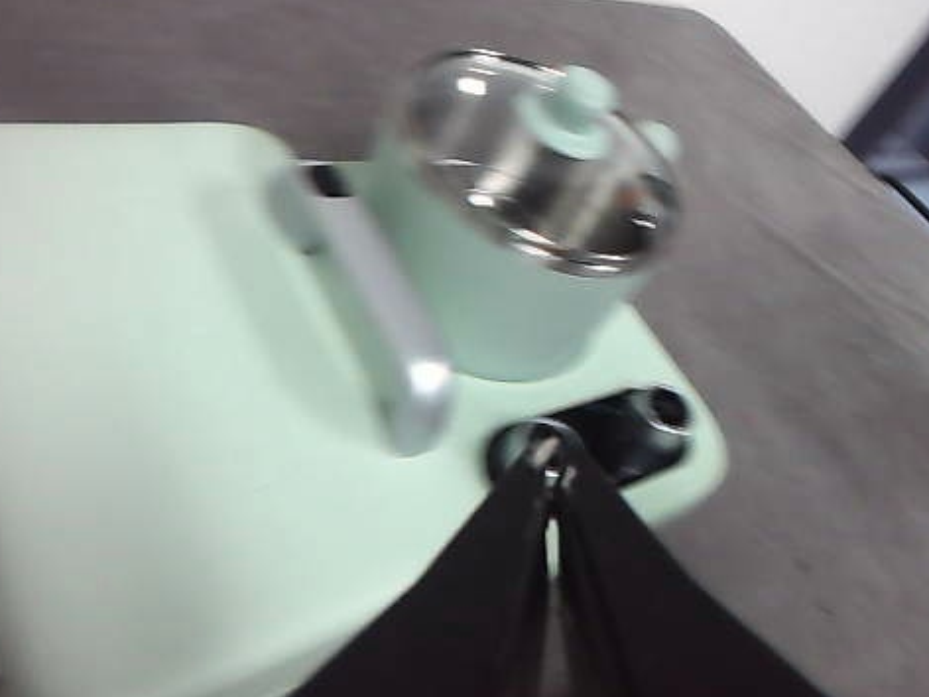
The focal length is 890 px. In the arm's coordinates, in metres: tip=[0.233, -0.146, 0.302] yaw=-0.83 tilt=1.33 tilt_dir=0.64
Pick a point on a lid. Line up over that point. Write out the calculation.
Lid: pixel (522, 142)
Going straight down, the gripper lands: below the picture
Error right in the picture ≈ 0.028 m
Error up in the picture ≈ 0.300 m
Picture right, in the arm's axes = (cos(yaw), sin(yaw)) = (cos(-0.83), sin(-0.83)) = (0.675, -0.738)
Picture up, in the arm's axes = (-sin(yaw), cos(yaw)) = (0.738, 0.675)
Move = error right * picture right + error up * picture up = 0.028 * (0.675, -0.738) + 0.300 * (0.738, 0.675) = (0.240, 0.182) m
Target = tip + move = (0.233, -0.146) + (0.240, 0.182) = (0.473, 0.036) m
Length of the move = sqrt(0.240^2 + 0.182^2) = 0.301 m
Lined up before moving (within 0.02 m)? 0.301 >= 0.02, so no
